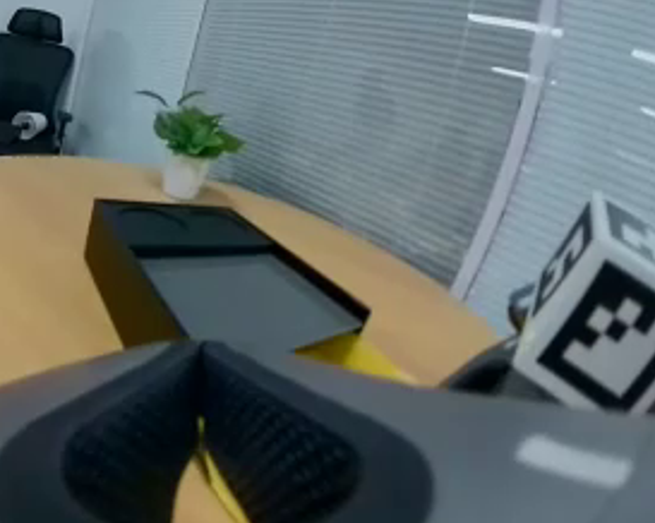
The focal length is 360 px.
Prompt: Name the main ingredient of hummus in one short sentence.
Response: The main ingredient of hummus is chickpeas.

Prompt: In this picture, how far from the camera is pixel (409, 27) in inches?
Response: 31.8

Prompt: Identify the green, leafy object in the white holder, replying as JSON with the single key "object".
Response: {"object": "potted plant"}

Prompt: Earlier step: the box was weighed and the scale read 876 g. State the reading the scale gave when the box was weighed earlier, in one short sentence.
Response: The scale read 876 g.

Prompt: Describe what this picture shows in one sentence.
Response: An open black box with yellow sides sits on a wooden table near a potted plant, with window blinds behind it, an office chair at the left and a gripper in the foreground.

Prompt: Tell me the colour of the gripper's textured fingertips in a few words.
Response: Black or very dark

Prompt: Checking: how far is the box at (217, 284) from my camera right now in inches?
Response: 13.0

